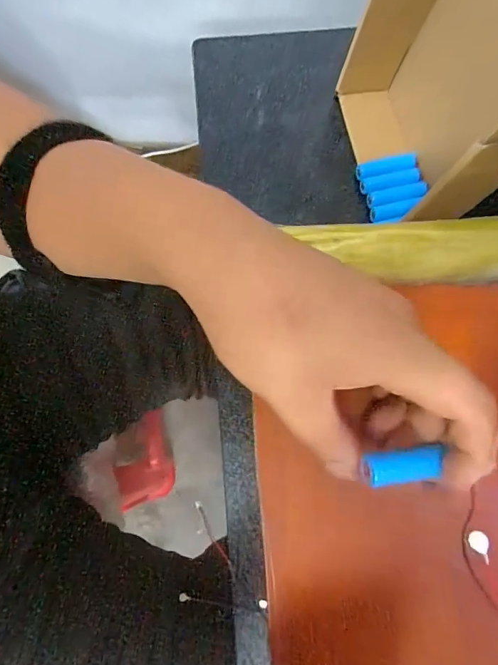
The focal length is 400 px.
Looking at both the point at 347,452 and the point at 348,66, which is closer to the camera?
the point at 347,452

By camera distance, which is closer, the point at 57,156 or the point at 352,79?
the point at 57,156

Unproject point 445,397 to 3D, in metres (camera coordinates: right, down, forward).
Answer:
(0.072, 0.024, 0.151)

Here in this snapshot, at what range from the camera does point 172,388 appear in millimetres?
481

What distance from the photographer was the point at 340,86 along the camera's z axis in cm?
38.4

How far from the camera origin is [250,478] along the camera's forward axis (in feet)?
1.034

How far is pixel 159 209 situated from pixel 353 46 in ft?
0.884

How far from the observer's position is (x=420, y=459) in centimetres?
17.6

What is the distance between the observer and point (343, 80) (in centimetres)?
37.8

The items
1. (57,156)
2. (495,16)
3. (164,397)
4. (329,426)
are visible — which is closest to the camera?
(329,426)

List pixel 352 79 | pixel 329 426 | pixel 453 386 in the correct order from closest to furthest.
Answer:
pixel 453 386, pixel 329 426, pixel 352 79

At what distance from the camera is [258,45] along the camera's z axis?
15.24 inches

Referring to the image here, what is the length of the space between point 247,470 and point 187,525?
75.1 centimetres

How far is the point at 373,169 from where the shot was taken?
14.33 inches

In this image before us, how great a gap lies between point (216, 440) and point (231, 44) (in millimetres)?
824

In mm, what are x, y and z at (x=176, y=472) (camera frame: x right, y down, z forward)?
(-186, 358, 992)

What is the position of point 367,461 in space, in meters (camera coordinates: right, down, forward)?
(0.051, 0.057, 0.177)

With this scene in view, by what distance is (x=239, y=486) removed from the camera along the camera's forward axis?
1.029 ft

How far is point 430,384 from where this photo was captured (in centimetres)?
15.1

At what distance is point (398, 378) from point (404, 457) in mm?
47

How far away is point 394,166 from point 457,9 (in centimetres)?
11.6

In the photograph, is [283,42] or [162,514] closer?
[283,42]

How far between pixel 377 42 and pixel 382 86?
4.5cm
